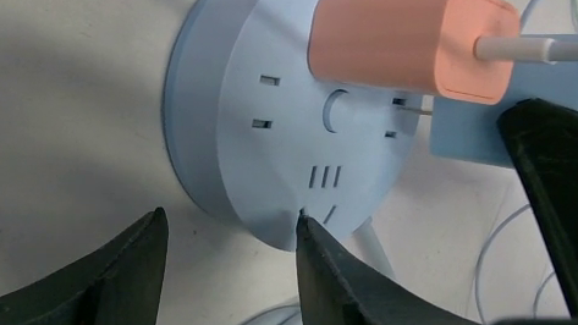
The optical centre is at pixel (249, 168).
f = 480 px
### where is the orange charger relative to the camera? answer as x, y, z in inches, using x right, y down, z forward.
1.6, -1.2, 4.7

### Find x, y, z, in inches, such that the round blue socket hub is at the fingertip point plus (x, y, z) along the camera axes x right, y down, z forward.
0.4, -1.3, -0.3

